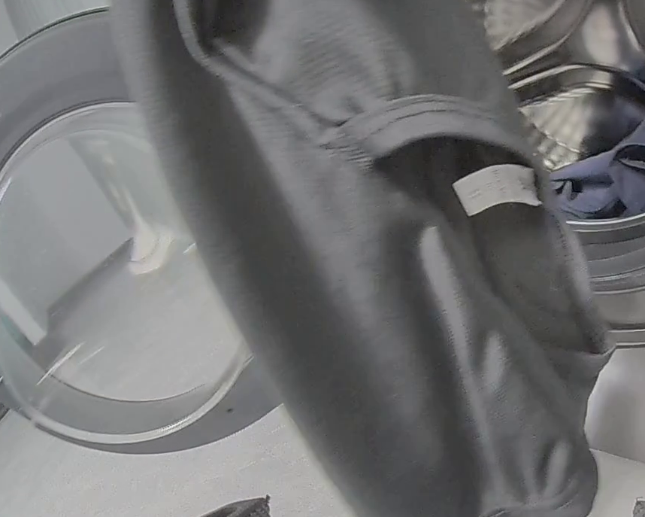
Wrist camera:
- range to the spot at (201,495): 72.8 cm
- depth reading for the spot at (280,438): 75.0 cm
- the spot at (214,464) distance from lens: 78.5 cm
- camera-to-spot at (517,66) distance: 48.7 cm
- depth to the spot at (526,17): 43.2 cm
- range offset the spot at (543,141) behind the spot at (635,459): 19.1 cm
